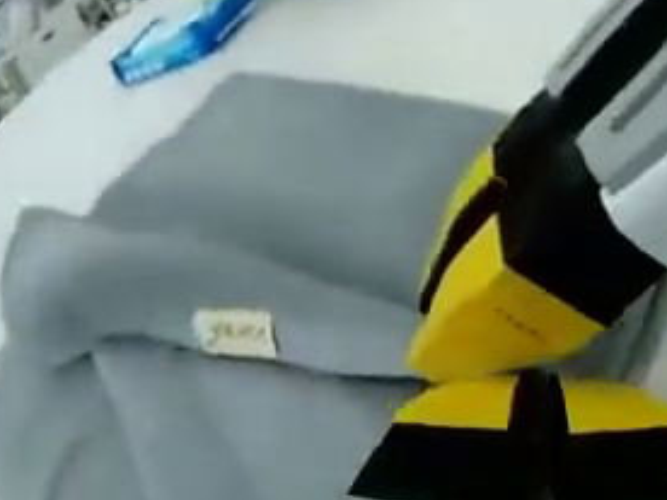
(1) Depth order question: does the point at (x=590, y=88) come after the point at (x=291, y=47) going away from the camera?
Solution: No
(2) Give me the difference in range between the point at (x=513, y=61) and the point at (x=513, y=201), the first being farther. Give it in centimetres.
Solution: The gap is 18.4 centimeters.
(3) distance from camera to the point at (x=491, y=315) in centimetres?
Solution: The depth is 9.5 centimeters.
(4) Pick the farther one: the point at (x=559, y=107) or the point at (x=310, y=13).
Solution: It's the point at (x=310, y=13).
